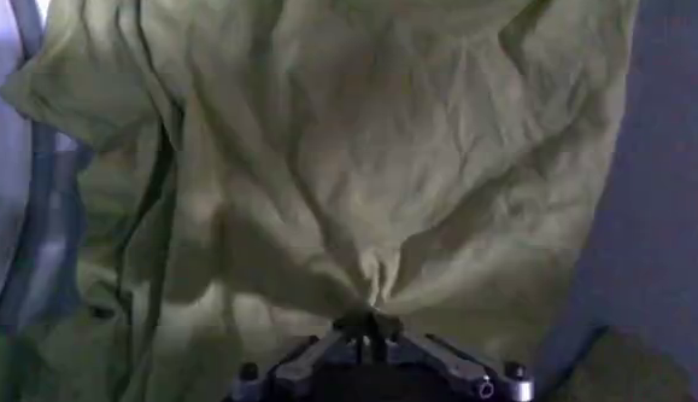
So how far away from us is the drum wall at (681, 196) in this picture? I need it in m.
0.209 metres
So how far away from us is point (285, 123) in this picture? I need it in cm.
17.7 centimetres
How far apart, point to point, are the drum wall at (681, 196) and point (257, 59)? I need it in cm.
22.5 centimetres
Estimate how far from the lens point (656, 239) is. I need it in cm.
20.8 centimetres
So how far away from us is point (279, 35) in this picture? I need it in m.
0.173 metres
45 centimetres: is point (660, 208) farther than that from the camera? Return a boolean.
False
